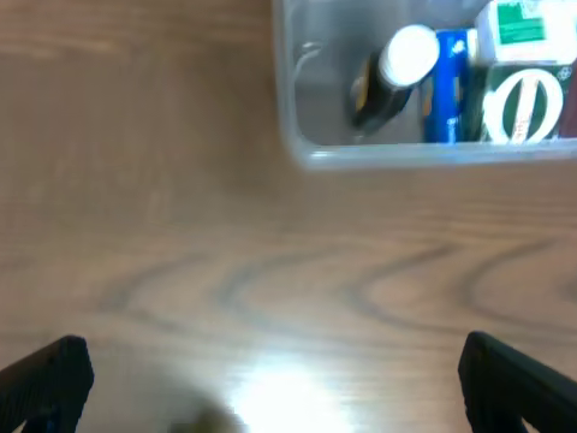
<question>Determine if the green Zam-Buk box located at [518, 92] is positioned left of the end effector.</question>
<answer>no</answer>
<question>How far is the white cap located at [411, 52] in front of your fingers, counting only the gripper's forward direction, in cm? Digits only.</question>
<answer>17.6</answer>
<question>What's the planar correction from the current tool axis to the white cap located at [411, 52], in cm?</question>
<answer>8.5 to the right, 5.9 up</answer>
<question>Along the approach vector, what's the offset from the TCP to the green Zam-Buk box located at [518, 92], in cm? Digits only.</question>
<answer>21.3</answer>
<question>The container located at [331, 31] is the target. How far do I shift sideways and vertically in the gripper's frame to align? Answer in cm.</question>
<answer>5.8 to the right, 6.8 up</answer>
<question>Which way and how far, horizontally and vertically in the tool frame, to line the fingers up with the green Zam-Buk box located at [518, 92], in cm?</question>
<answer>17.8 to the right, 3.2 up</answer>
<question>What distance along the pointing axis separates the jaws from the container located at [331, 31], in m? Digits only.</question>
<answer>0.315</answer>
